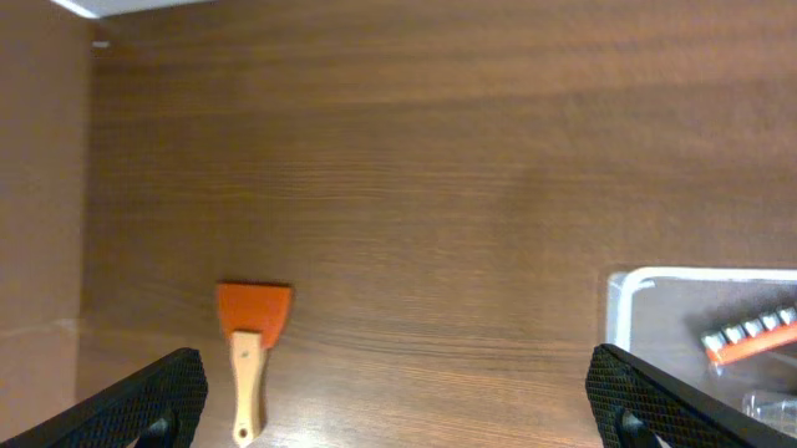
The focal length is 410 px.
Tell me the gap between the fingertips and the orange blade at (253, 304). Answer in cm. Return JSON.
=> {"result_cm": 40.8}
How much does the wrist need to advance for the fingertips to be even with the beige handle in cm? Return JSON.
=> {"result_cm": 27.2}
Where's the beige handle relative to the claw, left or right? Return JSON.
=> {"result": "left"}
